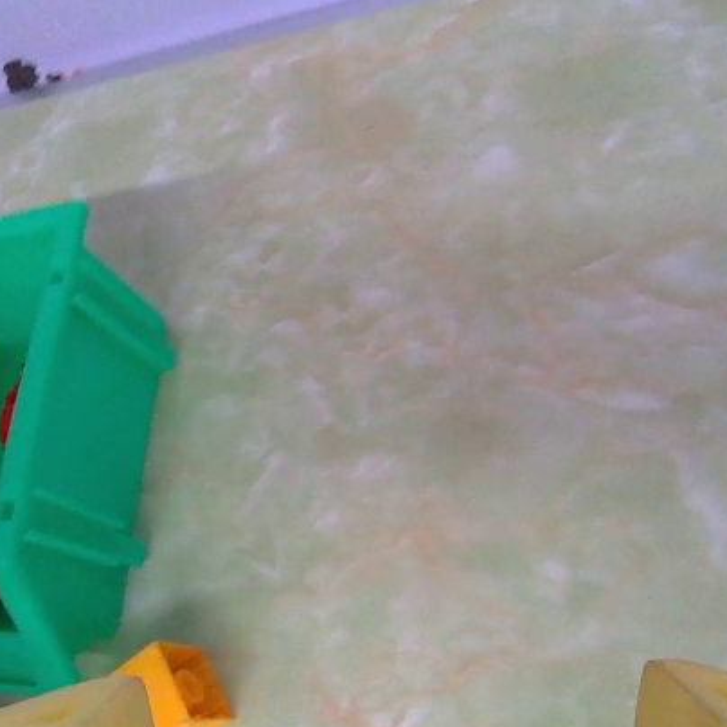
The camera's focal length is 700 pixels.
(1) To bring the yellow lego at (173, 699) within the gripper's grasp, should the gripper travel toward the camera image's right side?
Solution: no
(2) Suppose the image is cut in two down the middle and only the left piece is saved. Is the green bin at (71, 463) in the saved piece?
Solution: yes
